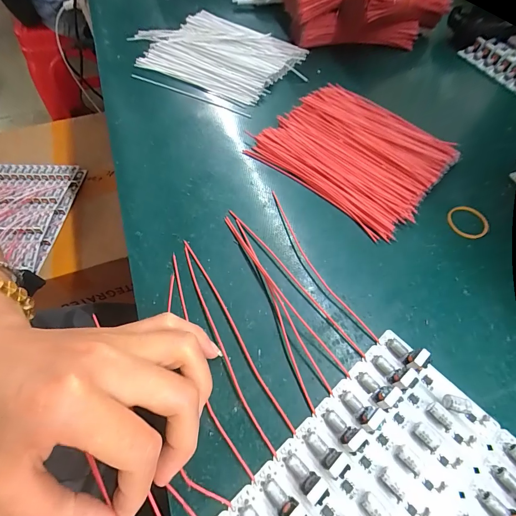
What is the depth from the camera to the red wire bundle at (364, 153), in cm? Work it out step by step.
Opposite edges: (277, 117), (416, 211)
Actual size parallel to the image plane: about 15.5 cm
Size in pixels = sqrt((416 - 277)^2 + (211 - 117)^2) = 168 px
Focal length: about 310 px
Depth = focal length * actual size / size in pixels = 310 * 15.5 / 168 = 28.6 cm
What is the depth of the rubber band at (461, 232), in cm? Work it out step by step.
Opposite edges: (447, 222), (488, 222)
Actual size parallel to the image plane: about 3.4 cm
Size in pixels = 488 - 447 = 41 px
Depth = focal length * actual size / size in pixels = 310 * 3.4 / 41 = 25.7 cm
